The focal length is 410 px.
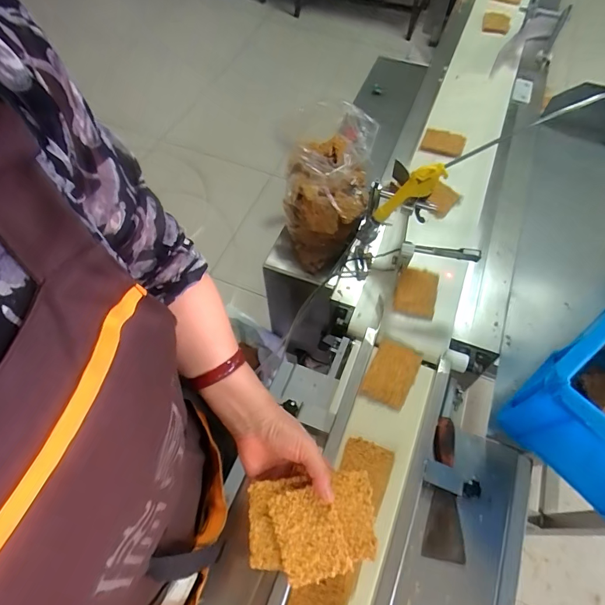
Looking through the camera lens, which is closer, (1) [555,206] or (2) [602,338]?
(2) [602,338]

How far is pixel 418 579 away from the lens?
0.514 meters

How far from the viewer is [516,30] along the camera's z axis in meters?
1.187

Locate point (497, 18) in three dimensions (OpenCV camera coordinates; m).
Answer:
(0.528, -0.770, 1.122)

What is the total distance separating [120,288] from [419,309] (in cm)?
56.5

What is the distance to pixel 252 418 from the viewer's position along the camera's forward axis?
17.91 inches

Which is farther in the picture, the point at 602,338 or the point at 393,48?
the point at 393,48

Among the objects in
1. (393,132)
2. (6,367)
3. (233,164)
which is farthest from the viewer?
(233,164)

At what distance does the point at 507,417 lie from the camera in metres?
0.512

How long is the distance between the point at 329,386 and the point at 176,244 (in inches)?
13.22

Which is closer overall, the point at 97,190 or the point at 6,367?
the point at 6,367

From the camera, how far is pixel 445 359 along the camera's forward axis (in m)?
0.642

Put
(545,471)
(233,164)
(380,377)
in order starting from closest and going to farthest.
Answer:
1. (380,377)
2. (545,471)
3. (233,164)

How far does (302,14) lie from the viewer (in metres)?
1.729

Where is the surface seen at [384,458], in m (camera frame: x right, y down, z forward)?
(0.114, 0.218, 0.578)

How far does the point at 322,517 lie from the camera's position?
444 millimetres

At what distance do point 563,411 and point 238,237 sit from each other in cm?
151.7

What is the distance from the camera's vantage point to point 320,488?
44.2cm

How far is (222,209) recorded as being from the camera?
71.22 inches

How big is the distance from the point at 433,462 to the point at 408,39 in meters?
1.933

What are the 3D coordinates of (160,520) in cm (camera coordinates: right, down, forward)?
(-10.5, 16.0, 30.5)

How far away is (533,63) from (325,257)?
0.982 m

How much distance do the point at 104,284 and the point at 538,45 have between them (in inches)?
56.19
